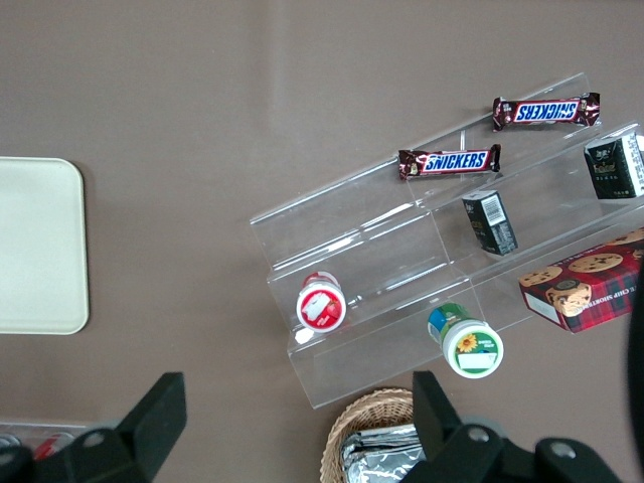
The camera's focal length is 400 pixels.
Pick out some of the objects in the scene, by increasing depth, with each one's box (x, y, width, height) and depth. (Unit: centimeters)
- red and white container: [296, 272, 50, 61]; 39.6 cm
- small black box: [462, 190, 56, 66]; 45.2 cm
- Snickers chocolate bar: [398, 144, 103, 36]; 53.5 cm
- clear plastic tiered shelf: [251, 113, 393, 295]; 58.9 cm
- round wicker basket: [320, 388, 93, 95]; 61.1 cm

